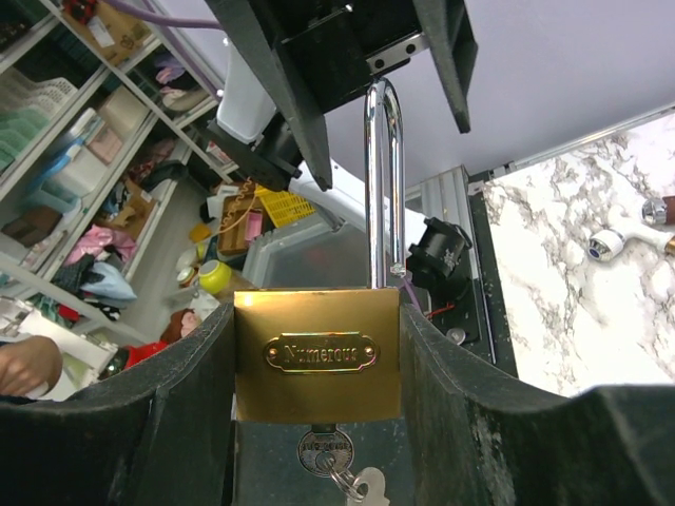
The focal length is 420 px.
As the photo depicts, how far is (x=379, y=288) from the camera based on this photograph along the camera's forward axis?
0.148 m

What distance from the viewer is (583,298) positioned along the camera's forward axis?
1.829 ft

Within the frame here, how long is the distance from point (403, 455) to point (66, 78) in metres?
2.644

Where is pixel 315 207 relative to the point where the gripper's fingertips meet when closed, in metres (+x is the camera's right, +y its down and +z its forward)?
(-0.047, -0.125, 0.760)

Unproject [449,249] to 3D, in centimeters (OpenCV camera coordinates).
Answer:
(15.4, -0.8, 58.2)

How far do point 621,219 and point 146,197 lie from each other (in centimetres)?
229.6

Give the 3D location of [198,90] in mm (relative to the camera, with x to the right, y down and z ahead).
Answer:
(-779, -910, 2265)

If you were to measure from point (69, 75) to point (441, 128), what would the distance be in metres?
2.404

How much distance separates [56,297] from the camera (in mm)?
1711

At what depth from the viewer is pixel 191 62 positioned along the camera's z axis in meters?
0.687

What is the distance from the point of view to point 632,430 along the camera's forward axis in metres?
0.035

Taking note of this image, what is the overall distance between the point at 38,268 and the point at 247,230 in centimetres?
96.2

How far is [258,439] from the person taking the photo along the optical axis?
0.721 m

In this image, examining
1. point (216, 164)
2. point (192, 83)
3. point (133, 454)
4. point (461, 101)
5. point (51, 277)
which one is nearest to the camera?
point (133, 454)

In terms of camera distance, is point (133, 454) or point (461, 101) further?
point (461, 101)

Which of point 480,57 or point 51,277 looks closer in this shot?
point 480,57

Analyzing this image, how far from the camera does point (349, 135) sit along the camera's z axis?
81.1 cm

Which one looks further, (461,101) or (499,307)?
(499,307)

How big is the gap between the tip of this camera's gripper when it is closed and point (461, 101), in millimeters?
113

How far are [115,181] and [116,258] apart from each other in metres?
0.431

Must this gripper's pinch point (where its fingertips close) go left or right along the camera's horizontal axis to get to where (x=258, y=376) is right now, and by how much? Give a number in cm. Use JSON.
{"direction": "left", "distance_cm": 2.1}

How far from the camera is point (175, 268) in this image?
267.8 cm

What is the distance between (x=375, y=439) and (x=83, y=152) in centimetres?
210.8

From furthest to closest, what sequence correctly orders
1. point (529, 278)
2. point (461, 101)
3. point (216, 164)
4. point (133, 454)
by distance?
point (216, 164), point (529, 278), point (461, 101), point (133, 454)

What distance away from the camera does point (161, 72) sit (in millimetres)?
2264

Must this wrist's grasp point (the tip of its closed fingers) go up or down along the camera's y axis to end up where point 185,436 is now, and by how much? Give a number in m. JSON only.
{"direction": "down", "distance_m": 0.018}

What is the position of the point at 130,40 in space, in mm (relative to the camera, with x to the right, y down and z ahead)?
(-1025, -1048, 1998)
